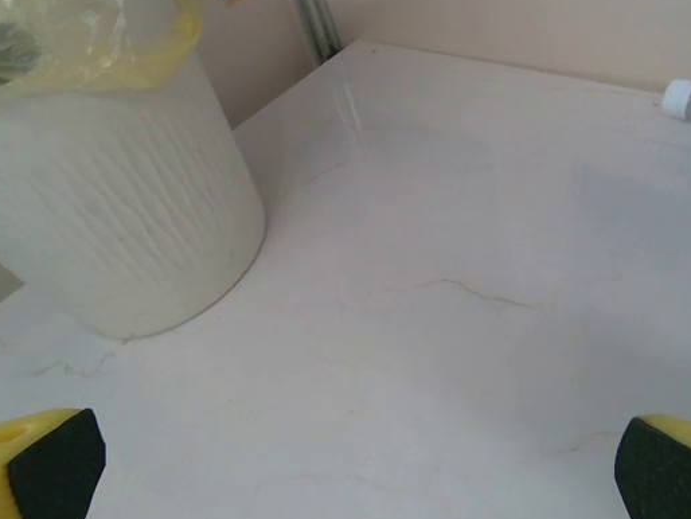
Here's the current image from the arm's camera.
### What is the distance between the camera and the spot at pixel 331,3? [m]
About 0.758 m.

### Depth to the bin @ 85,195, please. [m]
About 0.362 m.

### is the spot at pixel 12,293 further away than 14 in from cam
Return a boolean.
True

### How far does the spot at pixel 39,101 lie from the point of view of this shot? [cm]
About 31.0 cm.

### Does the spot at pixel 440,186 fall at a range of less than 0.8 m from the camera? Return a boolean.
True

